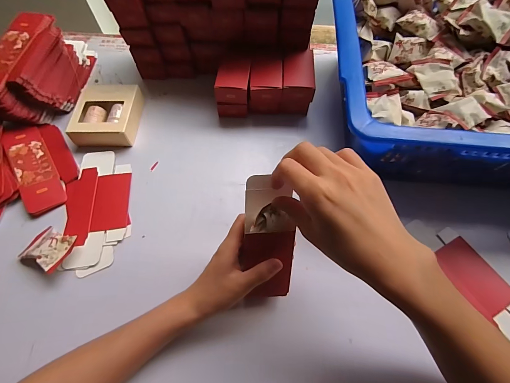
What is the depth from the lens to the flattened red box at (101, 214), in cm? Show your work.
Edge pixels: (113, 151), (85, 277)
Real size parallel to the image plane ≈ 18.3 cm
Size in the image = √((113 − 85)² + (277 − 151)²) = 129 px
Focal length ≈ 260 px
Distance = focal length × real size ÷ size in the image = 260 × 18.3 ÷ 129 = 36.9 cm
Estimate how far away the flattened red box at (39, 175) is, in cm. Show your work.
Edge pixels: (27, 126), (58, 206)
Real size parallel to the image plane ≈ 13.3 cm
Size in the image = √((58 − 27)² + (206 − 126)²) = 86 px
Distance = focal length × real size ÷ size in the image = 260 × 13.3 ÷ 86 = 40.2 cm
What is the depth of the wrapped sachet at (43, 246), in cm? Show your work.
Edge pixels: (76, 235), (43, 271)
Real size parallel to the image plane ≈ 6.2 cm
Size in the image = √((76 − 43)² + (271 − 235)²) = 49 px
Distance = focal length × real size ÷ size in the image = 260 × 6.2 ÷ 49 = 32.9 cm
